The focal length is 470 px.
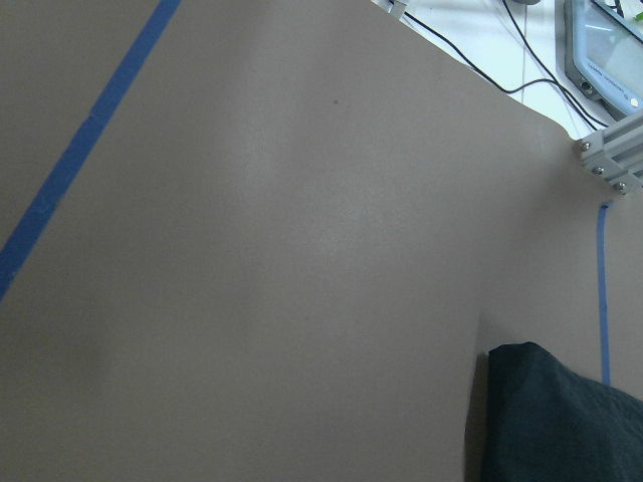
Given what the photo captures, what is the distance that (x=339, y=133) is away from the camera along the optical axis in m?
0.32

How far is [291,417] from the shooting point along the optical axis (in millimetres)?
239

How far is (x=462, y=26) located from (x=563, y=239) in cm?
36.4

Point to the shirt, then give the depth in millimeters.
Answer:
(554, 421), 288 millimeters

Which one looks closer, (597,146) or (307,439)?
(307,439)

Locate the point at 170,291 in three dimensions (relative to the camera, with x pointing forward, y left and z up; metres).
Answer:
(0.231, 0.075, -0.024)

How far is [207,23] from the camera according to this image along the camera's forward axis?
0.29 metres

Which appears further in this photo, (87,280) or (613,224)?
(613,224)

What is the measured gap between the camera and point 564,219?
40.6 cm

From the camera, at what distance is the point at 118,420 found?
20.3 centimetres

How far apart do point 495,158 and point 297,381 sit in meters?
0.26

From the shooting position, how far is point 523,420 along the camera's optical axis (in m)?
0.28

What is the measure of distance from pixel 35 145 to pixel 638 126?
448mm

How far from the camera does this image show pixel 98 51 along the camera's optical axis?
0.25 meters

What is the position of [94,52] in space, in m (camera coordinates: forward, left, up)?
(0.252, 0.123, 0.103)

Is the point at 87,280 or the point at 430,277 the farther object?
the point at 430,277

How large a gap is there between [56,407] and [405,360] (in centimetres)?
18.4

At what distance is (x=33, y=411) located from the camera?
19.0 centimetres
